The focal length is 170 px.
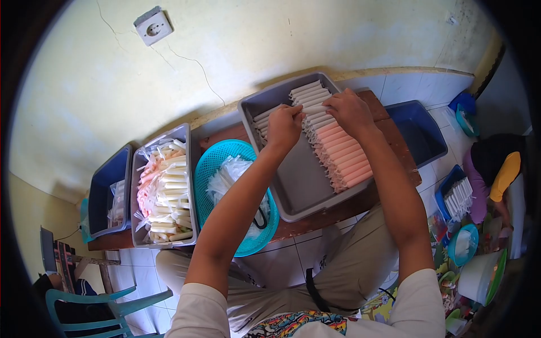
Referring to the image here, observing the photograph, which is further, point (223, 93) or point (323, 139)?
point (223, 93)

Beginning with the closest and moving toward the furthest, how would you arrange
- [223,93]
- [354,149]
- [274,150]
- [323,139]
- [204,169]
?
1. [274,150]
2. [354,149]
3. [323,139]
4. [204,169]
5. [223,93]

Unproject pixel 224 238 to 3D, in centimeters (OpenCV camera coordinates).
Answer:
(-8.3, 10.8, 27.6)

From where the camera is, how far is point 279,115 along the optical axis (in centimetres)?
36.3

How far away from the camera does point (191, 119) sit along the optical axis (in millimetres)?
605

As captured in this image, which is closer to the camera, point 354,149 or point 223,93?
point 354,149

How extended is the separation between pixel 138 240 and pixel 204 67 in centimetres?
60.4

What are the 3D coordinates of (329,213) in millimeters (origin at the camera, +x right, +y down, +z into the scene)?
(163, 108, 474)

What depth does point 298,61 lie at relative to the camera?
0.49 meters

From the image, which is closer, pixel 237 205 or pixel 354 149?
pixel 237 205

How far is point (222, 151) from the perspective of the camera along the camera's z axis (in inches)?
19.75

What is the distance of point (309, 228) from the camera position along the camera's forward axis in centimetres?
47.0

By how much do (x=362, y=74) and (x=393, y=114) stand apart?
0.51m

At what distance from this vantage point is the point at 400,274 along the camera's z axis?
221mm

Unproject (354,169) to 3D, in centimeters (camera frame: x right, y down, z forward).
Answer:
(20.1, -1.4, 39.2)

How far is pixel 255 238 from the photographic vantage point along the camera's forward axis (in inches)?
16.97

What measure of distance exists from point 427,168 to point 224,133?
108.1 cm

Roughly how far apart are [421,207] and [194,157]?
2.312 feet

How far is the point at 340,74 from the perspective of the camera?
22.00 inches

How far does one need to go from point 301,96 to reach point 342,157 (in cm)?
23.9

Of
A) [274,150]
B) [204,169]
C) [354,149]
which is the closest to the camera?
[274,150]

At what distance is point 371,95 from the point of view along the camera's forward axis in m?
0.57

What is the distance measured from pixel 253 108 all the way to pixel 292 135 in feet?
0.77
